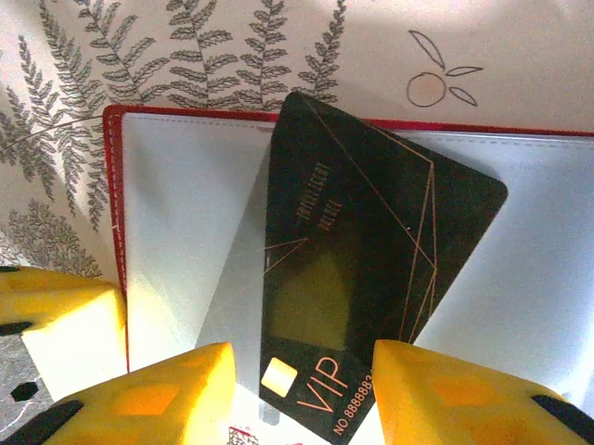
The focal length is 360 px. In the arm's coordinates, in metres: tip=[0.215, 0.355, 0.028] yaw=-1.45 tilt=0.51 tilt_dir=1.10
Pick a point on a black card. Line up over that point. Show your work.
Black card: at (371, 232)
Spot straight below the gripper: (315, 346)
Gap right in the picture ≈ 0.016 m
Gap up in the picture ≈ 0.034 m
Picture right, in the arm's axes = (cos(yaw), sin(yaw)) = (cos(-1.45), sin(-1.45)) = (0.121, -0.993)
Picture up, in the arm's axes = (-sin(yaw), cos(yaw)) = (0.993, 0.121)
Move = gap right × picture right + gap up × picture up = 0.016 × (0.121, -0.993) + 0.034 × (0.993, 0.121) = (0.036, -0.012) m
New position = tip + move = (0.215, 0.355) + (0.036, -0.012) = (0.251, 0.343) m
Length of the move = √(0.036² + (-0.012)²) = 0.038 m
Already lined up (within 0.02 m)? 0.038 ≥ 0.02, so no
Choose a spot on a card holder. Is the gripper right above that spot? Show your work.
Card holder: at (176, 185)
Spot straight below the gripper: (315, 346)
Gap right in the picture ≈ -0.042 m
Gap up in the picture ≈ 0.044 m
Picture right, in the arm's axes = (cos(yaw), sin(yaw)) = (cos(-1.45), sin(-1.45)) = (0.121, -0.993)
Picture up, in the arm's axes = (-sin(yaw), cos(yaw)) = (0.993, 0.121)
Move = gap right × picture right + gap up × picture up = -0.042 × (0.121, -0.993) + 0.044 × (0.993, 0.121) = (0.039, 0.047) m
New position = tip + move = (0.215, 0.355) + (0.039, 0.047) = (0.254, 0.402) m
Length of the move = √(0.039² + 0.047²) = 0.061 m
Lined up (within 0.02 m)? 0.061 ≥ 0.02, so no
